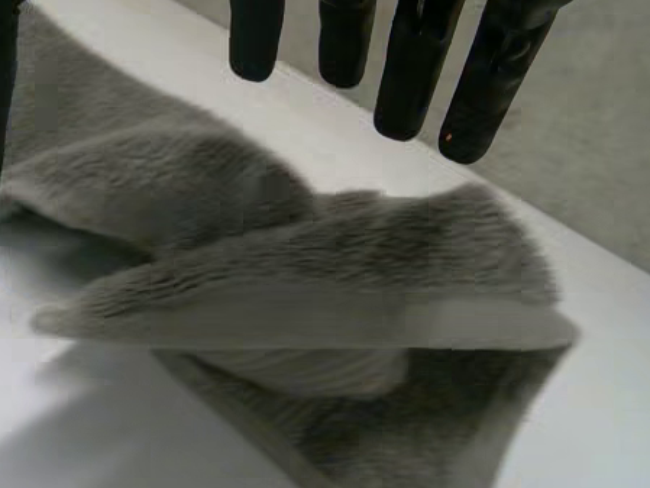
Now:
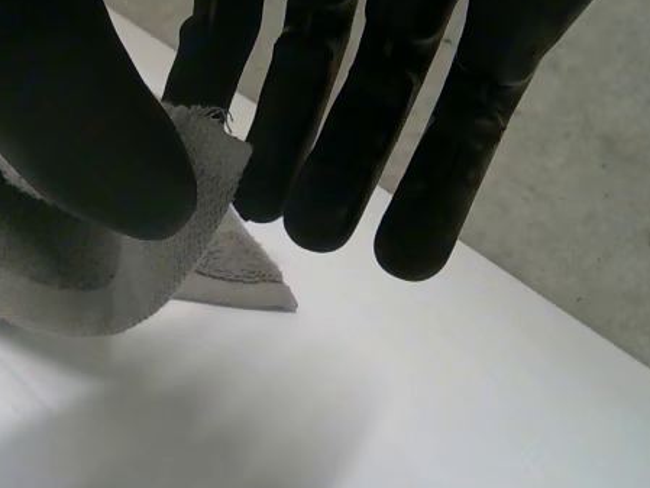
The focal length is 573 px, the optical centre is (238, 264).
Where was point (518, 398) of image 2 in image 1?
[586, 341]
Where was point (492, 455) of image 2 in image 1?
[568, 392]
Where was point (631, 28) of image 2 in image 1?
out of view
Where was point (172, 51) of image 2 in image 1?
[223, 29]
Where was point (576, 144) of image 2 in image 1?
[630, 96]
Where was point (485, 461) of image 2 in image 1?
[562, 397]
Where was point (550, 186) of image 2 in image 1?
[604, 138]
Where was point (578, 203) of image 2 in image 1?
[632, 153]
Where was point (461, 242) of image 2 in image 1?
[516, 197]
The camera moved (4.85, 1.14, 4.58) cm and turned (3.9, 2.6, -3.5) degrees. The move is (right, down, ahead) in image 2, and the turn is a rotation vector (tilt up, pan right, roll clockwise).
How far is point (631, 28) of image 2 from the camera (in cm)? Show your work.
In image 1: out of view, so can't triangulate
Estimated depth ≈ 51.9 cm
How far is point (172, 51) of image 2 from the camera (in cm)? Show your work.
In image 1: (223, 29)
Lens distortion: small
Corrected for the turn = (223, 29) rotated by (-3.9, -2.6, 3.5) degrees = (211, 72)
Parallax in x = 211 - 172 = 39 px
Pixels from centre = 211 - 238 = -27 px
Depth = (focal length × move right - pixels from centre × move ahead) / parallax = (573 × 4.85 - (-27) × 4.58) / 39 = (2779.05 - (-123.66)) / 39 = 2902.71 / 39 = 74.4 cm
